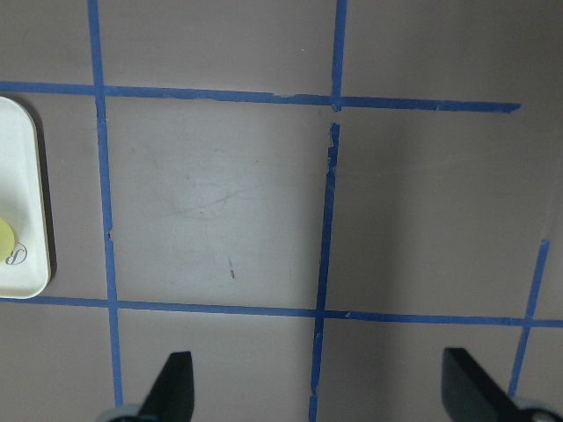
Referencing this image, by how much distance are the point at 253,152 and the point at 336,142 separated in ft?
0.284

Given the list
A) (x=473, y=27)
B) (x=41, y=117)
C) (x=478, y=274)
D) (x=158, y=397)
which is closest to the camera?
(x=158, y=397)

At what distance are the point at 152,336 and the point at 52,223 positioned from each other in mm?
172

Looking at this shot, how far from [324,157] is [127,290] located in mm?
271

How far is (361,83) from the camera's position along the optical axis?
407 millimetres

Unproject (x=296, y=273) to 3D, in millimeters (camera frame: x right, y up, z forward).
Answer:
(14, -69, 462)

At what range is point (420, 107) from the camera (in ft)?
1.352

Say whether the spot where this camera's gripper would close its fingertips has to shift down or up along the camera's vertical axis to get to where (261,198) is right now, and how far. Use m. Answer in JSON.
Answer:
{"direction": "up", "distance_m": 0.073}

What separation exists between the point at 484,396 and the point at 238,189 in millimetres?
348

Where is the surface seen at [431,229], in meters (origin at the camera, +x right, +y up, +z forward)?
(0.161, -0.019, 0.446)

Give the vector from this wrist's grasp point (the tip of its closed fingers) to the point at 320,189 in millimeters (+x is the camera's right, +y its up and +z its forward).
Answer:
(27, 82, 276)

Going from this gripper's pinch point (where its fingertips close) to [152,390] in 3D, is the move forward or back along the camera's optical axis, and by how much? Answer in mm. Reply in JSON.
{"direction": "back", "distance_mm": 40}

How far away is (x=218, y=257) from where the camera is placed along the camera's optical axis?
45.8 centimetres

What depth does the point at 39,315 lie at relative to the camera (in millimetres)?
481

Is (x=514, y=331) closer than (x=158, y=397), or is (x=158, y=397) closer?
(x=158, y=397)

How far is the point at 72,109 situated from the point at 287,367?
0.376 metres

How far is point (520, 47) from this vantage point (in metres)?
0.395

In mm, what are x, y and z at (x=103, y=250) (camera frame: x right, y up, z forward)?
(-203, -42, 458)

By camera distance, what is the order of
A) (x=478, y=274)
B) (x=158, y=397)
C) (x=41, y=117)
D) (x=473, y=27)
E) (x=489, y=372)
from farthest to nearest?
(x=489, y=372) > (x=478, y=274) > (x=41, y=117) > (x=473, y=27) > (x=158, y=397)

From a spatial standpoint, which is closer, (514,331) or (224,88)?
(224,88)

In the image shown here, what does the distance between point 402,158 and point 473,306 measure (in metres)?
0.195

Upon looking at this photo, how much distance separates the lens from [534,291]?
1.520 feet

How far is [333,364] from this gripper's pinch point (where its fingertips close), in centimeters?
35.8

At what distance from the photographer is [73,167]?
0.434 metres

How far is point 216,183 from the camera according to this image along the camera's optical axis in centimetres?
43.6

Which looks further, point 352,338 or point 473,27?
point 352,338

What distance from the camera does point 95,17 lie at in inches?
15.53
